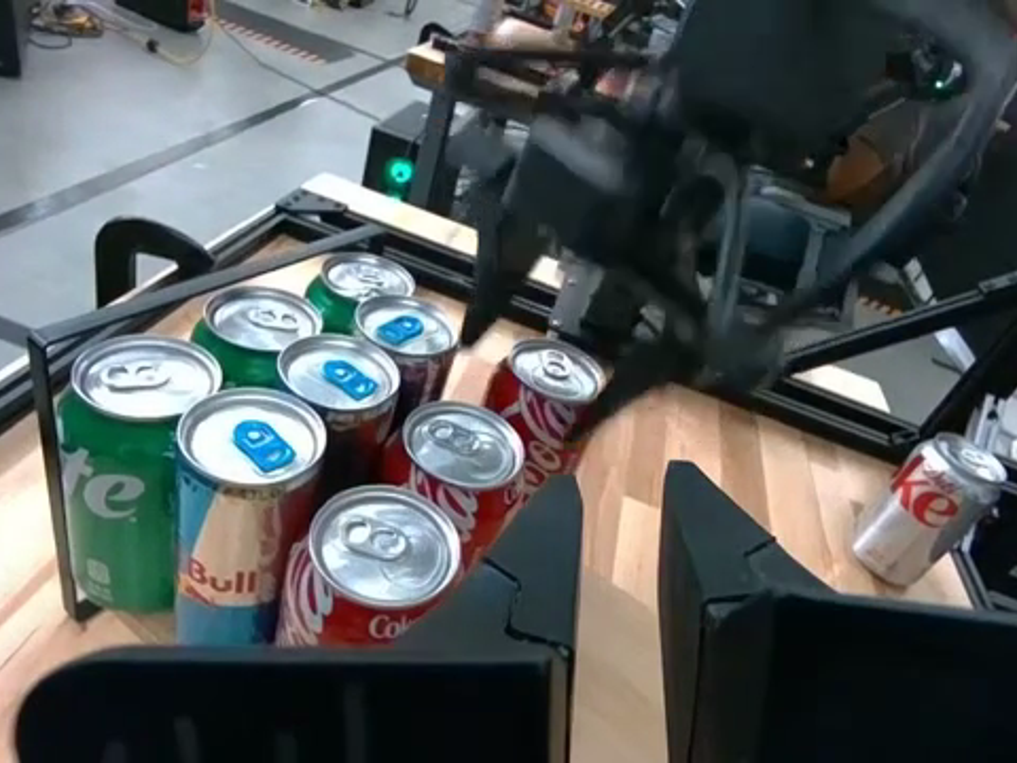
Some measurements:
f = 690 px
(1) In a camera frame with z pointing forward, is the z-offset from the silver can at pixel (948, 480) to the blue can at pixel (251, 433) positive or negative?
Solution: negative
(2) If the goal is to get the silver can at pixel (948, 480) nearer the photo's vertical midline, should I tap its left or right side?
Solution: right
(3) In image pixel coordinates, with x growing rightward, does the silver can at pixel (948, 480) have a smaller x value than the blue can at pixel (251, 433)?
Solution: no
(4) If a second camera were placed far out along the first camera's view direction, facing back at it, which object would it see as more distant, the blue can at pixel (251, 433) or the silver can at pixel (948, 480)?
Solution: the blue can
